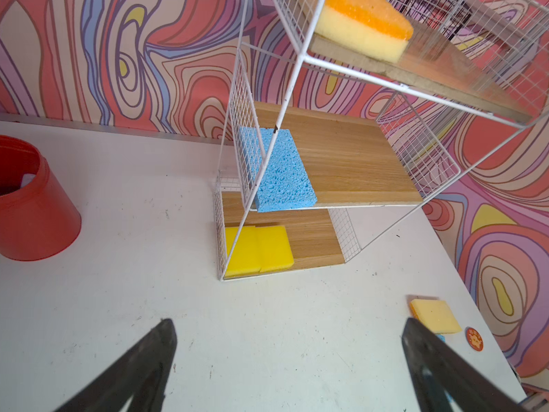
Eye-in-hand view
What's the distance from my viewpoint to pixel (514, 189) (inches)? Round it. Number only. 23
What's the distance from my viewpoint to pixel (221, 365) (inches)? Round it. Number only. 15
What's the distance from my viewpoint to pixel (314, 20) (inches)? Round it. Number only. 5
What's the distance from my viewpoint to pixel (101, 345) (inches)? Round it. Number only. 14
